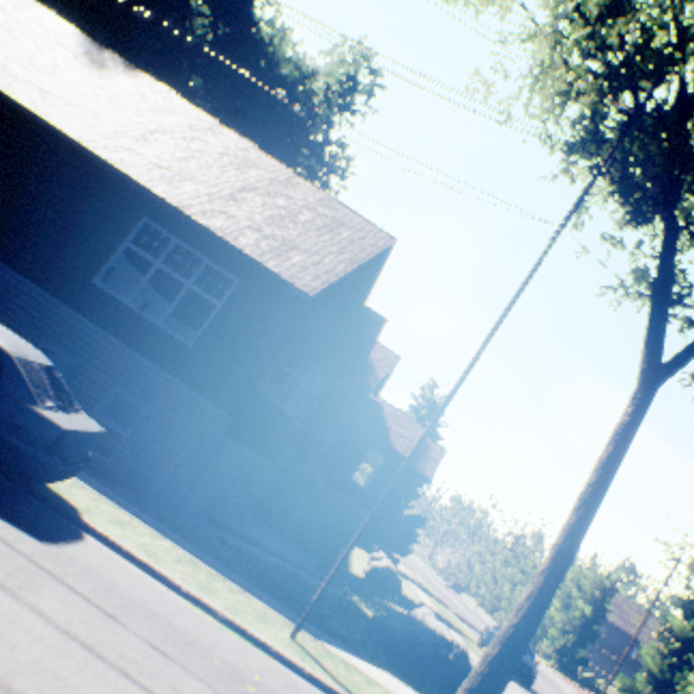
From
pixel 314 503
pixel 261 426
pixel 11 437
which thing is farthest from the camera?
pixel 314 503

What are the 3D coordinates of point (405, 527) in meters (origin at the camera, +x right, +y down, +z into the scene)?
(4.67, 14.28, 52.75)

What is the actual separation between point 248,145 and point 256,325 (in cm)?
896

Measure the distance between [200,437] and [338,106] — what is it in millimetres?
32491

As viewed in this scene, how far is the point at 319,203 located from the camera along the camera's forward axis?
22.6 meters

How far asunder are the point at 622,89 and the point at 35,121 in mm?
14122

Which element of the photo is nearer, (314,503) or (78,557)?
(78,557)

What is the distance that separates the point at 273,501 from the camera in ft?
118

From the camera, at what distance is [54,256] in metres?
17.9

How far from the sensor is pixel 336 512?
35.7m

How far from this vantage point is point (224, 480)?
24.1 m

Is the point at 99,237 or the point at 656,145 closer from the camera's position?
the point at 656,145

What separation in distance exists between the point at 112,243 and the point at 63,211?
57.5 inches

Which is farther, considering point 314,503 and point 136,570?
point 314,503

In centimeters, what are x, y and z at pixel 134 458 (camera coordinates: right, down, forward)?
(-492, 270, 1667)

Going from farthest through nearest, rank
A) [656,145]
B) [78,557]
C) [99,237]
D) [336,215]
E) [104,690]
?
[336,215], [99,237], [656,145], [78,557], [104,690]

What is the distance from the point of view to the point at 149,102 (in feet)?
74.6

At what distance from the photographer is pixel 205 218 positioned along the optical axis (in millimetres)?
18032

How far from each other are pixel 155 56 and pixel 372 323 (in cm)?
2893

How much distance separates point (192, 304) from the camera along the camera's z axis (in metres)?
31.8

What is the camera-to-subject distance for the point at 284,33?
46786mm

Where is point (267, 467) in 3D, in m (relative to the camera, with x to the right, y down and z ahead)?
(-3.40, 5.43, 30.68)

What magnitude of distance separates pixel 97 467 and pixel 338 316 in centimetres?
815
